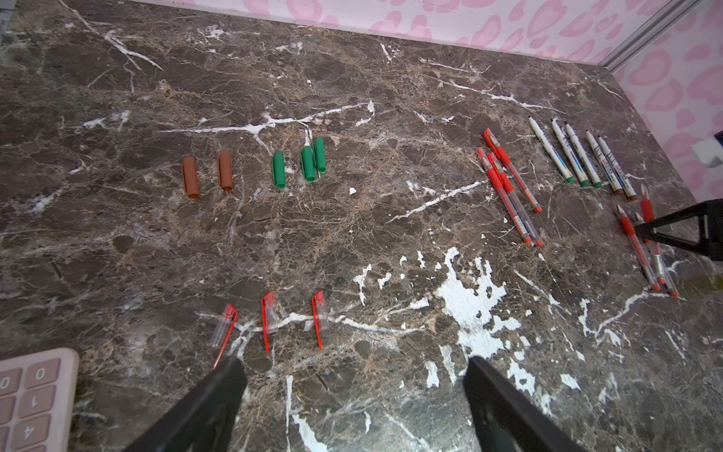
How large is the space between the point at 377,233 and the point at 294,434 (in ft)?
0.66

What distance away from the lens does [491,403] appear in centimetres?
7.7

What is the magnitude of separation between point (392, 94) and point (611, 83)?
0.61 m

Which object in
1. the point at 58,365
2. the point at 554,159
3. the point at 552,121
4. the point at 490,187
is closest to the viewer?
the point at 58,365

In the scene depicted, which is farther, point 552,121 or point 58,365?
point 552,121

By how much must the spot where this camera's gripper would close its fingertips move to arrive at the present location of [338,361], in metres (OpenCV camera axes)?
(-0.012, 0.074, 0.156)

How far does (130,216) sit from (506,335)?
0.43m

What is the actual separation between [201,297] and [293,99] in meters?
0.26

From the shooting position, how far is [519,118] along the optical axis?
1.529ft

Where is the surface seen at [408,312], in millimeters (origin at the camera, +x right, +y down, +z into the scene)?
(63, 91, 284)

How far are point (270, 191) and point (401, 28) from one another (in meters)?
0.41

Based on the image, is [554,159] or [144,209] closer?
[144,209]

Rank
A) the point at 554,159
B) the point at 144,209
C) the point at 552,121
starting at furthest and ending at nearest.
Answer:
1. the point at 552,121
2. the point at 554,159
3. the point at 144,209

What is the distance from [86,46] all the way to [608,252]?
0.77 m

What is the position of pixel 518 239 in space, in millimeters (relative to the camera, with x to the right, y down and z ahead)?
(238, 19, 362)

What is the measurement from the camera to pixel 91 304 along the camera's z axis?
8.55 inches

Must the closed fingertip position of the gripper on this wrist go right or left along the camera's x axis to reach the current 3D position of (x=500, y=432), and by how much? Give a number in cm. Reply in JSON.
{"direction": "right", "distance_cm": 4.6}

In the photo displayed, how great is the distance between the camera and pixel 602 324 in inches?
13.67

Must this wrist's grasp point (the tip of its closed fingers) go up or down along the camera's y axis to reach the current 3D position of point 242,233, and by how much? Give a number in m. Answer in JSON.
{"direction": "up", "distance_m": 0.043}

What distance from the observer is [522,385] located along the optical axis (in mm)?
288

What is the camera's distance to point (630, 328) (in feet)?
1.17

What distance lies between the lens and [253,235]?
272 mm

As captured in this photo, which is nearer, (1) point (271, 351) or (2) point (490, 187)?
(1) point (271, 351)

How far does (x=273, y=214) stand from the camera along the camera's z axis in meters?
0.29

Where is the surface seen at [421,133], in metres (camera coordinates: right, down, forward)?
(0.106, -0.132, 0.389)

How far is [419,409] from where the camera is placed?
0.25 m

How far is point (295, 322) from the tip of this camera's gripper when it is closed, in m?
0.17
